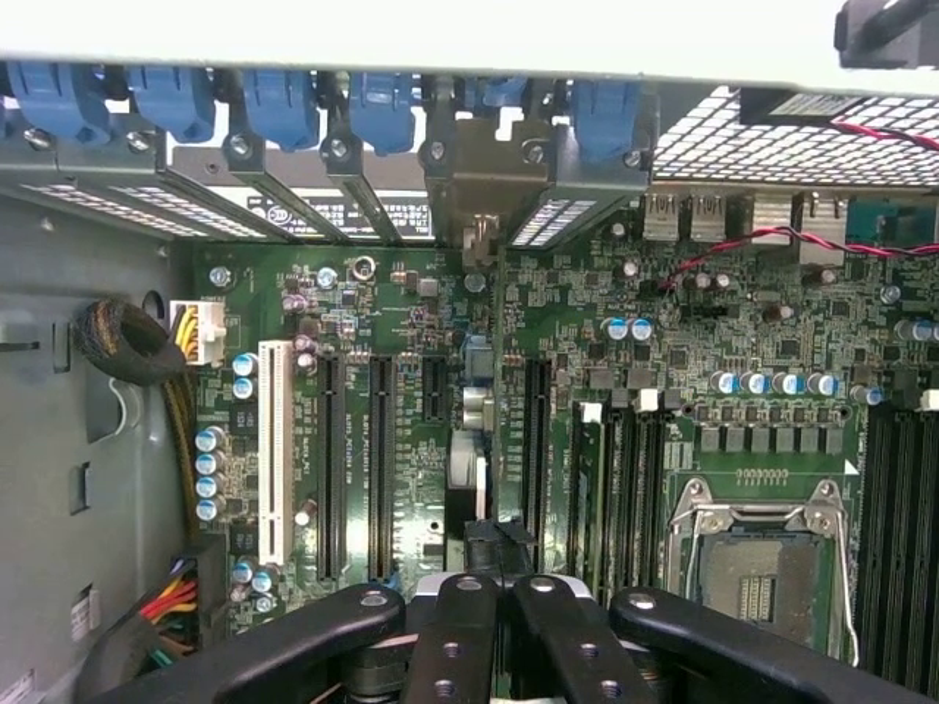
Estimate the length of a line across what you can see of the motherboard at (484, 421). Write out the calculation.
True size ≈ 27.3 cm
Edges: (198, 409), (867, 439)
Apparent size = √((867 - 198)² + (439 - 409)²) = 670 px
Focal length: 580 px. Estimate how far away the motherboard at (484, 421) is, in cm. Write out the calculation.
Distance = focal length · true size / apparent size = 580 · 27.3 / 670 = 23.6 cm
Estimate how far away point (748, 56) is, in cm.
8.0
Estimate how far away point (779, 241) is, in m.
0.204
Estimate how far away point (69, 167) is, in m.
0.118
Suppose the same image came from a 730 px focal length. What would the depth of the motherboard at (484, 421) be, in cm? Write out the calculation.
Distance = focal length · true size / apparent size = 730 · 27.3 / 670 = 29.7 cm
